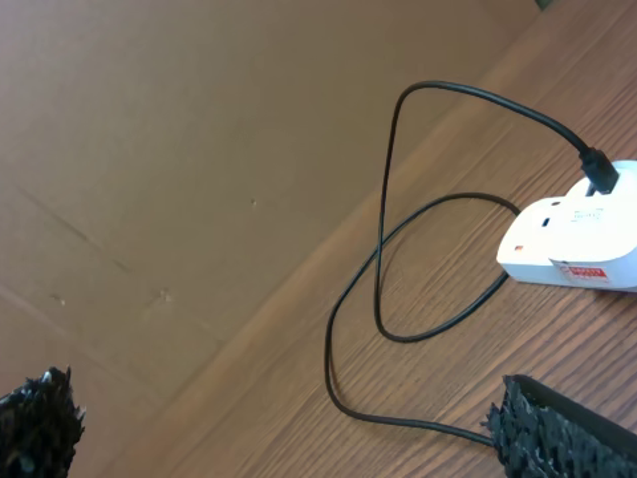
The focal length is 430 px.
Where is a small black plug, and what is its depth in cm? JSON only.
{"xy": [597, 167], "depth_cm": 21.9}
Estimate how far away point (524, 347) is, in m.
0.271
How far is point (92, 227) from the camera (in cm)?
59.6
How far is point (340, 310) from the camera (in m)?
0.468
